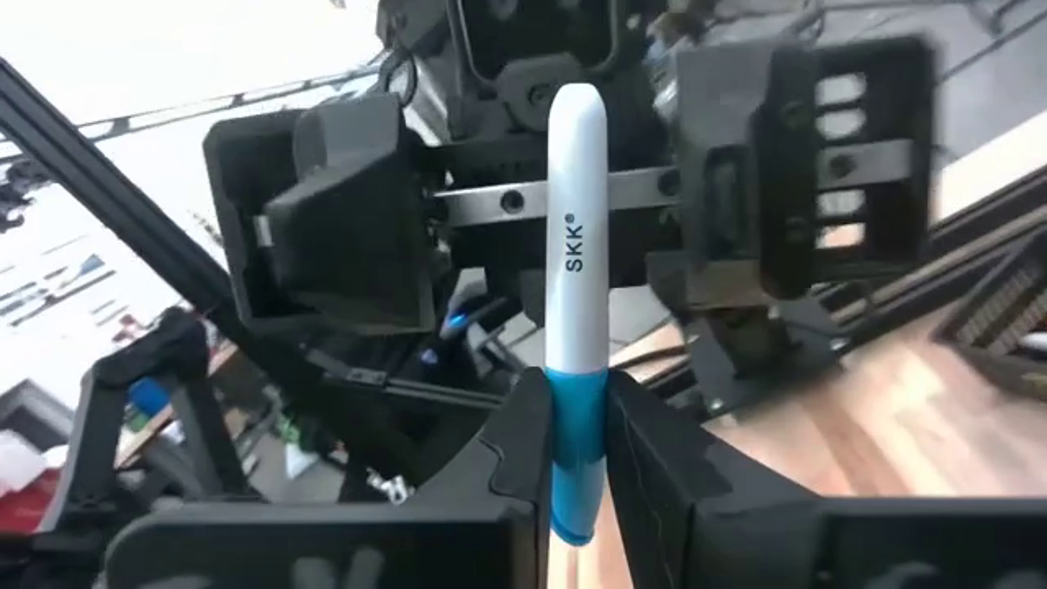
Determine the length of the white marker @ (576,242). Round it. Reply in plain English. close to 9cm
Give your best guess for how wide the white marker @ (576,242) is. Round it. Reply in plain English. Probably around 1cm.
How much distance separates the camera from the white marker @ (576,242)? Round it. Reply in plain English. Close to 10cm.
